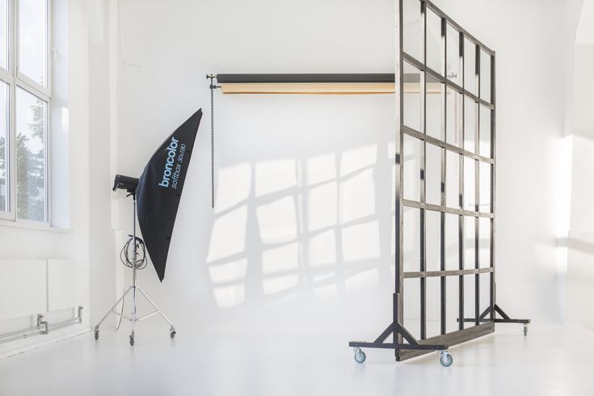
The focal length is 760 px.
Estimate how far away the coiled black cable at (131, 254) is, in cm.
619.7
